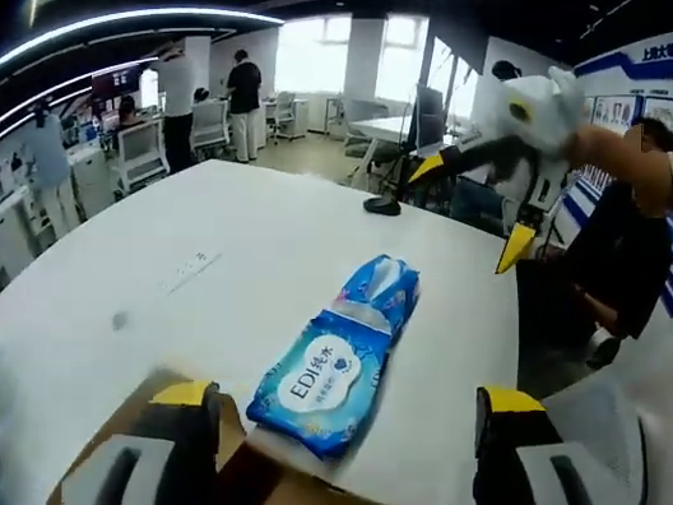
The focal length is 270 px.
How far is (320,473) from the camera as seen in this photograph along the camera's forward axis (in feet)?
0.69

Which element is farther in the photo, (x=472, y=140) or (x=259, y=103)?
(x=259, y=103)

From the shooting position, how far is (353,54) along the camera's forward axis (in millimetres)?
3534

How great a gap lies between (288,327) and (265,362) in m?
0.07

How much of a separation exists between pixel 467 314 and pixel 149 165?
2.53 metres

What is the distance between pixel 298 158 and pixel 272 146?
82.3 centimetres

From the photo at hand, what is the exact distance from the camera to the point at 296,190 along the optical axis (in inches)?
30.13

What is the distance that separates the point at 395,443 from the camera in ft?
0.80

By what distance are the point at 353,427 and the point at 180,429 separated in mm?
214

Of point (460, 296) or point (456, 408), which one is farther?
point (460, 296)

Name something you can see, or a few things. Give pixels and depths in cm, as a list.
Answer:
- wipes pack (323, 380): 26.8 cm

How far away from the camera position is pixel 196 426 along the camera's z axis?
0.07m

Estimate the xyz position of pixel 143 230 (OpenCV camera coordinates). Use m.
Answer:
(-0.500, -0.063, 0.563)

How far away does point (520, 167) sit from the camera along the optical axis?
205mm

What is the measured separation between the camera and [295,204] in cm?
69.1

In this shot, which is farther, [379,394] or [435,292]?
[435,292]

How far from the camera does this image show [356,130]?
2.20m

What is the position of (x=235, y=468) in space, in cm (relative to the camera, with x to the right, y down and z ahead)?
(-8.6, 17.5, 15.5)
